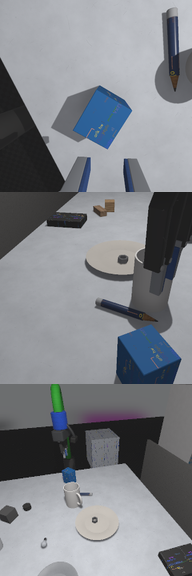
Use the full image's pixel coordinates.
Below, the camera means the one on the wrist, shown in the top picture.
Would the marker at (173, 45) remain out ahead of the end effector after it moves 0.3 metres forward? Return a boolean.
false
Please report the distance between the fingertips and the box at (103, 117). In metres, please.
about 0.095 metres
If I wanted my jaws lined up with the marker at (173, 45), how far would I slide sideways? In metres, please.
0.105 metres to the right
